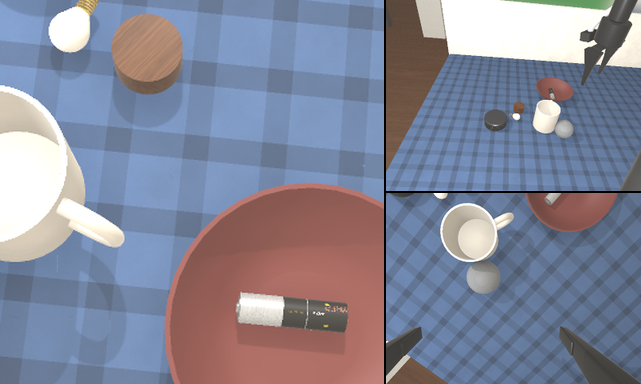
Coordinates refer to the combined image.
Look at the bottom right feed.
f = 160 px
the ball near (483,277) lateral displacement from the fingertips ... 2.9cm to the left
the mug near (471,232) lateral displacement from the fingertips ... 5.9cm to the left
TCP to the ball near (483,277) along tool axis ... 18.0cm
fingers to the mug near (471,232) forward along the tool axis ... 24.3cm
